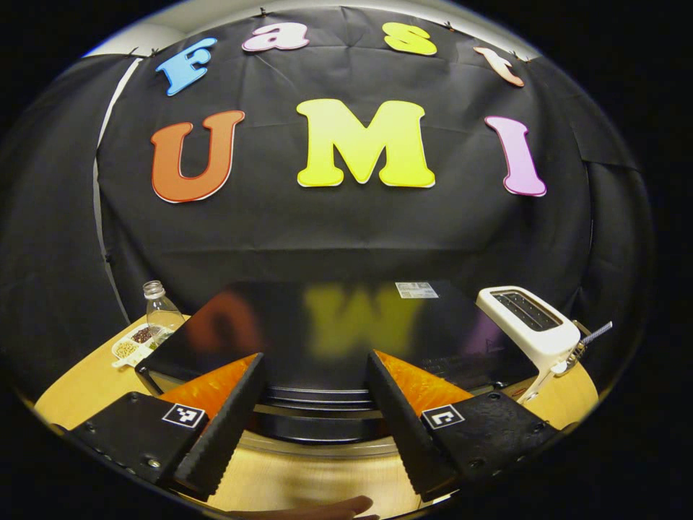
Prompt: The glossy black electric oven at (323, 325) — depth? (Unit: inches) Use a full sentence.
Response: In this image, the depth of the glossy black electric oven at (323, 325) is roughly 8 in.

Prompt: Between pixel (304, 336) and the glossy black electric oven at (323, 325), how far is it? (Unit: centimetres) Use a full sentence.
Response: The actual distance between the glossy black electric oven at (323, 325) and pixel (304, 336) is close to 2 cm.

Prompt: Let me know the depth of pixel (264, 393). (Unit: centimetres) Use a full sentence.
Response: The z-distance from the camera to pixel (264, 393) is 11 cm.

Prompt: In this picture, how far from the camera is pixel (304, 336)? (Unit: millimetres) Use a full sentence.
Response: From the lens, pixel (304, 336) is about 177 mm away.

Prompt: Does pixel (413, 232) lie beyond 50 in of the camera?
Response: no

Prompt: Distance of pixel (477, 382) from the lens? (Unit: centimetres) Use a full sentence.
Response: Along the camera's viewing axis, pixel (477, 382) is 11 cm out.

